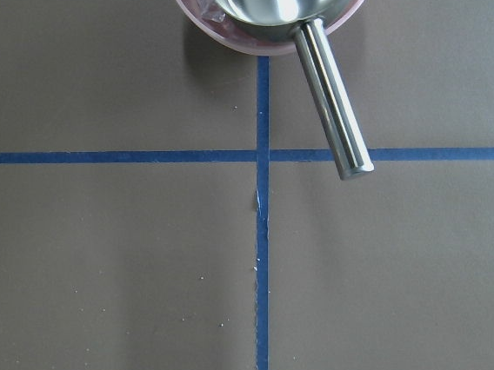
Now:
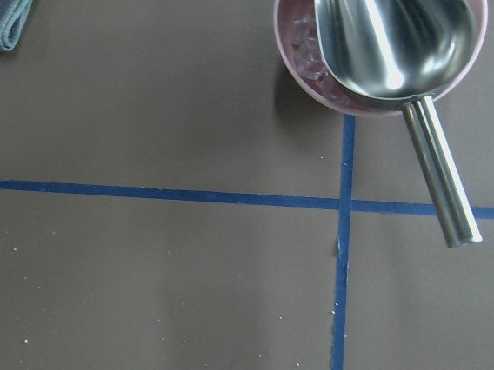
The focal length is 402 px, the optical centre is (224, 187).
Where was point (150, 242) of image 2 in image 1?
[63, 209]
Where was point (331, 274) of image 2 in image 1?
[252, 228]
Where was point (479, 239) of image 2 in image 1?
[371, 168]
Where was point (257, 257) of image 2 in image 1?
[174, 217]
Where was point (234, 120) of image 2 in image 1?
[143, 73]
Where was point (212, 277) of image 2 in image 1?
[130, 241]
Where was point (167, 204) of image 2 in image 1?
[78, 167]
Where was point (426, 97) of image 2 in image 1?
[316, 20]
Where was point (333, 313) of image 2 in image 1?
[255, 269]
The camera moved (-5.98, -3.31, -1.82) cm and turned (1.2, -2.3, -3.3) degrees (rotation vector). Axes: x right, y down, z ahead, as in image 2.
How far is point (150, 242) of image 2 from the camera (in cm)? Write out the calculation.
In image 1: (63, 209)
Lens distortion: small
Without the rotation = (63, 209) rotated by (-1.2, 2.3, 3.3) degrees = (80, 208)
Shift in x = 80 - 150 = -70 px
Pixels from centre = 80 - 224 = -144 px
Depth = (focal length * move right - pixels from centre * move ahead) / shift = (402 * (-5.98) - (-144) * (-1.82)) / (-70) = (-2403.96 - 262.08) / (-70) = -2666.04 / (-70) = 38.1 cm
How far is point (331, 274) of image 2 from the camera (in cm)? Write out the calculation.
In image 1: (252, 228)
Lens distortion: small
Without the rotation = (252, 228) rotated by (-1.2, 2.3, 3.3) degrees = (266, 239)
Shift in x = 266 - 331 = -65 px
Pixels from centre = 266 - 224 = 42 px
Depth = (focal length * move right - pixels from centre * move ahead) / shift = (402 * (-5.98) - 42 * (-1.82)) / (-65) = (-2403.96 - (-76.44)) / (-65) = -2327.52 / (-65) = 35.8 cm
